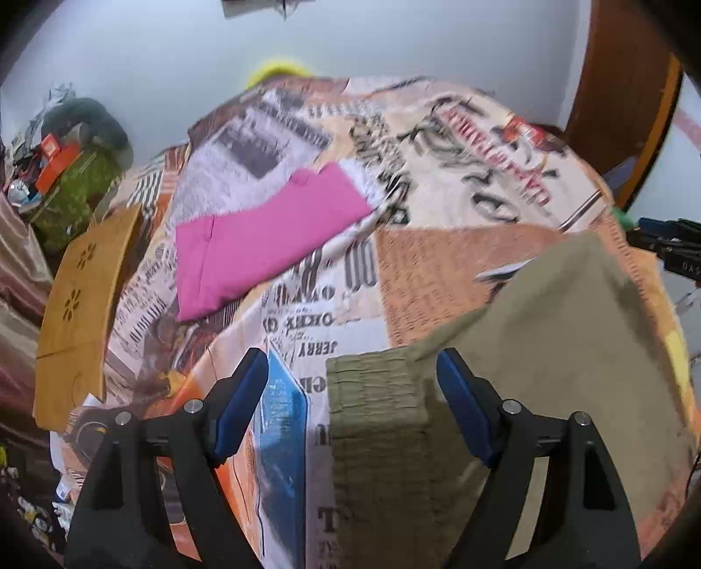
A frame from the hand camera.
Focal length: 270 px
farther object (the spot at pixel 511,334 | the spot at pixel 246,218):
spot at pixel 246,218
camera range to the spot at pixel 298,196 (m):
0.32
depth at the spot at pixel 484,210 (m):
0.28
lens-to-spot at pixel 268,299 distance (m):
0.23
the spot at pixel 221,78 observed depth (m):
0.89
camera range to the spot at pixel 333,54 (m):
0.95
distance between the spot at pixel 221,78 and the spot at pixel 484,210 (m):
1.31
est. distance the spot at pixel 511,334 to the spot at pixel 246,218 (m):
0.34
